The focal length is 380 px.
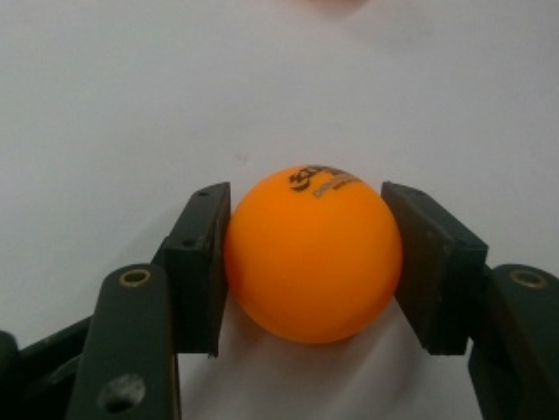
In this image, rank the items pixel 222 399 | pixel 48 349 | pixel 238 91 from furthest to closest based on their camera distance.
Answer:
pixel 238 91 > pixel 222 399 > pixel 48 349

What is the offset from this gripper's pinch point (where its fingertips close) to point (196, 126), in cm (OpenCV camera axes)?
(-3.5, -3.1, 1.9)

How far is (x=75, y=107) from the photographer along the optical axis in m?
0.134

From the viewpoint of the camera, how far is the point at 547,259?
112mm

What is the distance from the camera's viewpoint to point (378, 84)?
14.3cm

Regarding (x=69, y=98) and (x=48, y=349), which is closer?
(x=48, y=349)

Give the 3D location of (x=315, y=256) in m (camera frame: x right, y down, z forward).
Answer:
(0.006, 0.008, 0.064)

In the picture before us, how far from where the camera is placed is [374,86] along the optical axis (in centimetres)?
14.2

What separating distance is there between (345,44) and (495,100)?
0.197ft

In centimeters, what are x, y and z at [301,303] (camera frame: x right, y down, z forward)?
(0.4, 1.6, 6.6)

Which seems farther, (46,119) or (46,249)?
(46,119)

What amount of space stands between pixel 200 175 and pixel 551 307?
3.75 inches

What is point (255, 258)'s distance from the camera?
0.067 m

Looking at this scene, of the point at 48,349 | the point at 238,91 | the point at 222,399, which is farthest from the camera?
the point at 238,91

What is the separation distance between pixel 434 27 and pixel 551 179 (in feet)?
0.256

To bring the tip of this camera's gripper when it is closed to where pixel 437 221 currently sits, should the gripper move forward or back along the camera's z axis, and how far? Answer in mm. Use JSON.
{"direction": "back", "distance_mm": 34}

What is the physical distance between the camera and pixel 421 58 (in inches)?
5.91

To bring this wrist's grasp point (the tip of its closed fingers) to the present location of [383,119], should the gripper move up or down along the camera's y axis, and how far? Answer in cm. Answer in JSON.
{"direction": "up", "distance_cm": 3.4}

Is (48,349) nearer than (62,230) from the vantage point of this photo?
Yes

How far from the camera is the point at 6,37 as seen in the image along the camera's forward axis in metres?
0.150

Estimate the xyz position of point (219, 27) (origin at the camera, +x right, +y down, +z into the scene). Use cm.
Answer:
(-2.5, -7.6, 15.6)

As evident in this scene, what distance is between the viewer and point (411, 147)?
129mm

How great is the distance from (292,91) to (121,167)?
66 mm

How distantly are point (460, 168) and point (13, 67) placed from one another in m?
0.169

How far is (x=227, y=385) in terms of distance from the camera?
0.307 ft

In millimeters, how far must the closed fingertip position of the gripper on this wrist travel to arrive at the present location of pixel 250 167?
25
